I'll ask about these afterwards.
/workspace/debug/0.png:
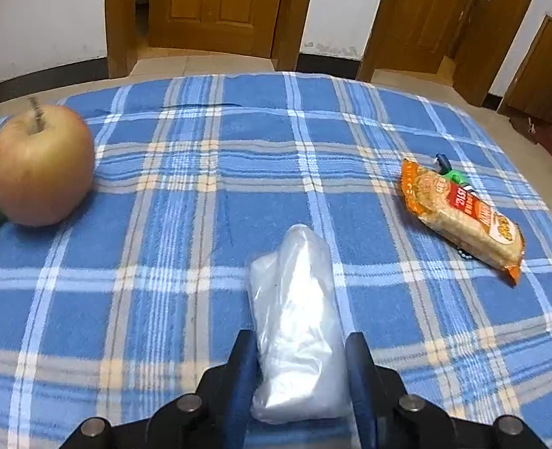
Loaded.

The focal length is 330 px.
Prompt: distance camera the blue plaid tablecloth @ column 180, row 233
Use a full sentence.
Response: The blue plaid tablecloth @ column 180, row 233 sits about 169 mm away.

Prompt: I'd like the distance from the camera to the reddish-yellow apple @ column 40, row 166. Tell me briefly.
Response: 131 mm from the camera.

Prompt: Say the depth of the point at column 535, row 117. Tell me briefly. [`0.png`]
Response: About 1935 mm from the camera.

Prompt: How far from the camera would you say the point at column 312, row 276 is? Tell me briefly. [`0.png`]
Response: Roughly 115 mm from the viewpoint.

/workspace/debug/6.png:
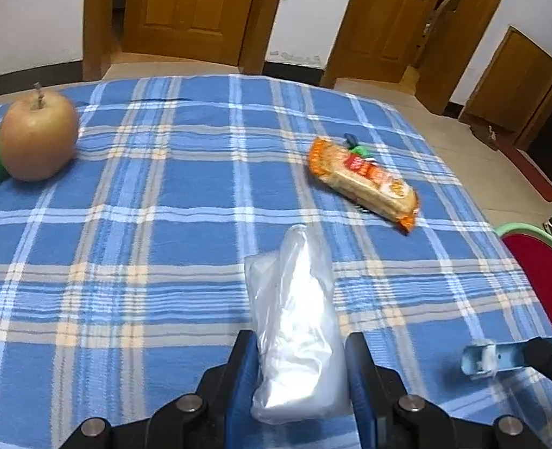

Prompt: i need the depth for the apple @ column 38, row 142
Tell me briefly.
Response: About 178 mm.

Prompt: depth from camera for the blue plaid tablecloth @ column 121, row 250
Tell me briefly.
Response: 183 mm, roughly.

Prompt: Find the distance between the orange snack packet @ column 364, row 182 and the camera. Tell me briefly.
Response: Roughly 243 mm.

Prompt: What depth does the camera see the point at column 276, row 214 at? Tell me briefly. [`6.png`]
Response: It's about 230 mm away.

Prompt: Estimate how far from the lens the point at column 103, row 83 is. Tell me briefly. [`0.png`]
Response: Somewhere near 1438 mm.

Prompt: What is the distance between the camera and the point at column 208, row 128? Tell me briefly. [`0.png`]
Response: 235 mm, roughly.

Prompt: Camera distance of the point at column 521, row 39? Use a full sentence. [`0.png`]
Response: The camera is 1471 mm from the point at column 521, row 39.

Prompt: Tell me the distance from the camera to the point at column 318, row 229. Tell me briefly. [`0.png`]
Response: I'd estimate 182 mm.

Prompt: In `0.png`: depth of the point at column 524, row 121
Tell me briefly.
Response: The point at column 524, row 121 sits about 1820 mm away.

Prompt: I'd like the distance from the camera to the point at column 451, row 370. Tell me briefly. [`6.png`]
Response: 168 mm, roughly.

